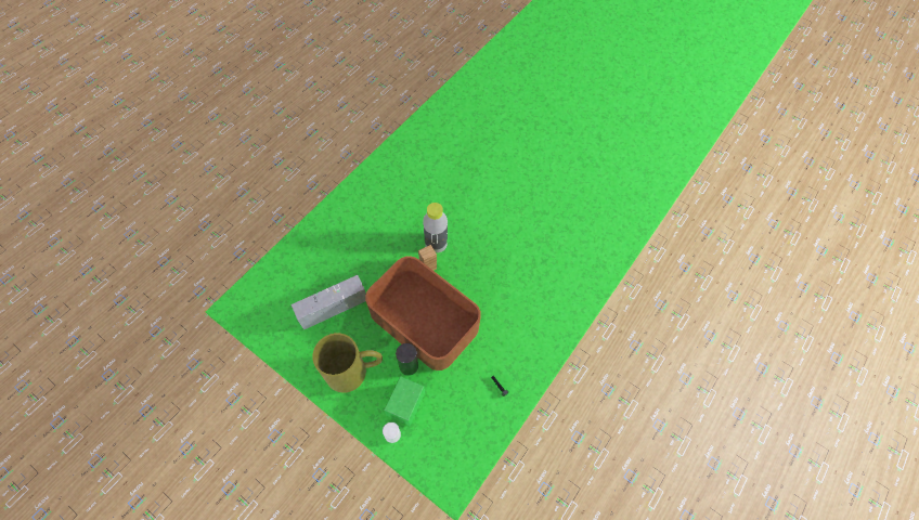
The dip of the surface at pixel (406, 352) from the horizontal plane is 0°.
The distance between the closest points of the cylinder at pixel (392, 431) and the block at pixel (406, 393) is 12 millimetres.
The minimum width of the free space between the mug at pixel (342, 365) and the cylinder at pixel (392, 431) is 94 millimetres.
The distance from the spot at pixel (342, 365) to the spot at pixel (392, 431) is 167 millimetres.
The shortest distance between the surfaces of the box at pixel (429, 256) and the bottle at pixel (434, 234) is 18 millimetres.
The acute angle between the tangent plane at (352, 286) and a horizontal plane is 1°.
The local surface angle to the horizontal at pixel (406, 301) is 0°.
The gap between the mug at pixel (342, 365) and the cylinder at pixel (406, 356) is 25 millimetres.
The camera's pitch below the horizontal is 62°.
